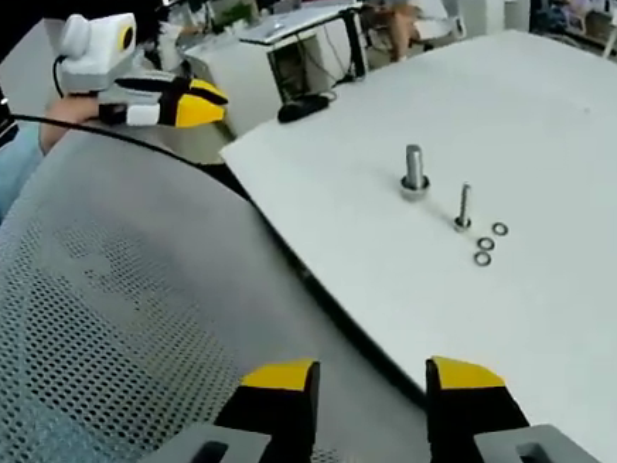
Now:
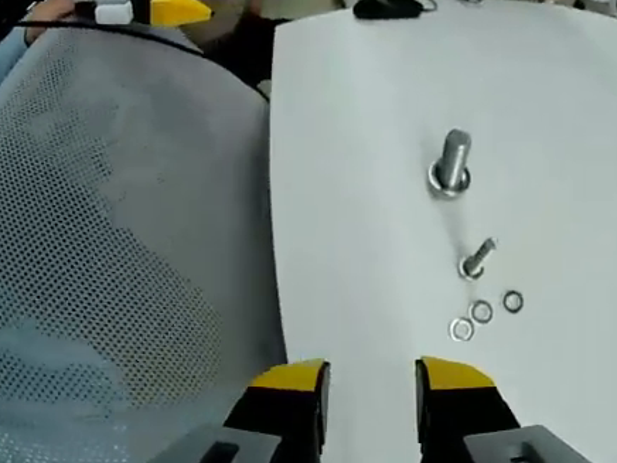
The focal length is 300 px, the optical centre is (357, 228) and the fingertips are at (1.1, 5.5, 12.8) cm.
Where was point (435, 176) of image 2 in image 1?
[404, 185]
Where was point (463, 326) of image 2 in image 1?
[481, 256]
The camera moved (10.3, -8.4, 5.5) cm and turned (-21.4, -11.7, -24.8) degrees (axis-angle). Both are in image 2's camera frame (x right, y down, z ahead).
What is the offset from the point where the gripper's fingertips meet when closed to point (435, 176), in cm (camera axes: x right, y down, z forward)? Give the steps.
Match in image 1: (404, 185)
Lens distortion: small
With the camera's turn undone = (404, 185) rotated by (21.4, 11.7, 24.8) degrees = (523, 99)
Parallax in x = 523 - 435 = 88 px
Pixels from centre = 523 - 357 = 166 px
Depth = (focal length · move right - pixels from centre · move ahead) / parallax = (300 · 10.3 - 166 · 5.5) / 88 = (3090 - 913) / 88 = 2177 / 88 = 24.7 cm
Right of the camera ≈ 6.7 cm
Down from the camera ≈ -4.5 cm
Offset = (right, down, depth) - fingertips = (6.7, -4.5, 24.7) - (1.1, 5.5, 12.8) = (5.6, -10.0, 11.9) cm
Between the fingers? no
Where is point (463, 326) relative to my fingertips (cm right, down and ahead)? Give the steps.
Match in image 1: (481, 256)
Lens distortion: small
With the camera's turn undone = (481, 256) rotated by (21.4, 11.7, 24.8) degrees = (558, 213)
Parallax in y = 213 - 326 = -113 px
Pixels from centre = 213 - 228 = -15 px
Depth = (focal length · move down - pixels from centre · move ahead) / parallax = (300 · (-8.4) - (-15) · 5.5) / (-113) = (-2520 - (-82.5)) / (-113) = -2437.5 / (-113) = 21.6 cm
Right of the camera ≈ 8.4 cm
Down from the camera ≈ 7.7 cm
Offset = (right, down, depth) - fingertips = (8.4, 7.7, 21.6) - (1.1, 5.5, 12.8) = (7.3, 2.2, 8.8) cm
Between the fingers? no
